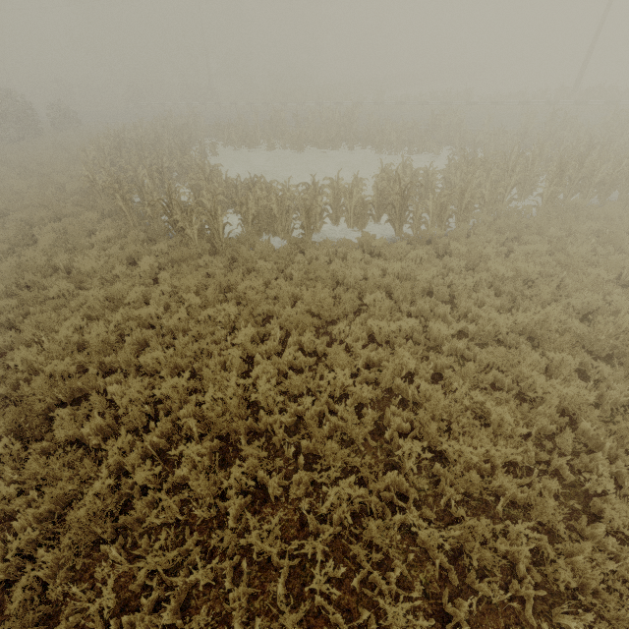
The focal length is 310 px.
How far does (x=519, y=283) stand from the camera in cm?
774

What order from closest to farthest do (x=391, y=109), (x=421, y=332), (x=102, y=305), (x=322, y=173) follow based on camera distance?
1. (x=421, y=332)
2. (x=102, y=305)
3. (x=322, y=173)
4. (x=391, y=109)

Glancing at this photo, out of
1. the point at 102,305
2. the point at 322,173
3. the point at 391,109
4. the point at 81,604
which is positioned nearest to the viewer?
the point at 81,604

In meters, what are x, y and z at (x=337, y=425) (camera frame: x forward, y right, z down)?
(5.23, 0.38, 1.84)

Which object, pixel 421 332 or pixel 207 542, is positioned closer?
pixel 207 542

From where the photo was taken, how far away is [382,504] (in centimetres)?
435

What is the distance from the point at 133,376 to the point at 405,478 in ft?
17.3

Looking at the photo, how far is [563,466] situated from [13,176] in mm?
25792

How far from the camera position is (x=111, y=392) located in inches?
234

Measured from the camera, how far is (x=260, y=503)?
4.55 metres

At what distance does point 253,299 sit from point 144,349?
254 cm

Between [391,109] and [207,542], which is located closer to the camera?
[207,542]

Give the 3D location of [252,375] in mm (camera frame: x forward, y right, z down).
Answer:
(6016, -1194, 1175)

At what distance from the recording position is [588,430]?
4.95 m

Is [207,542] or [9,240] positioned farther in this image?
[9,240]

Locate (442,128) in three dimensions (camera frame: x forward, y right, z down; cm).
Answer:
(2005, 818, -1187)

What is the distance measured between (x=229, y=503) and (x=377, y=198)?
33.5ft

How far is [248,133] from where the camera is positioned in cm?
2153

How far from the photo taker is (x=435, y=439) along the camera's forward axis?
489cm

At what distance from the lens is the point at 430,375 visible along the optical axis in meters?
5.88
